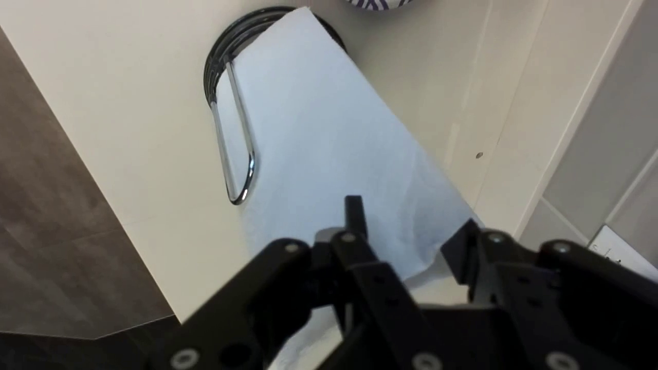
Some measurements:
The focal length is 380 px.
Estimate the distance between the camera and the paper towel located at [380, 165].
0.198m
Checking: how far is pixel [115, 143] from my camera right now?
0.421m
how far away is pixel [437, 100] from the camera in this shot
0.542m
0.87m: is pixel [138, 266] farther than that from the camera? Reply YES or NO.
YES
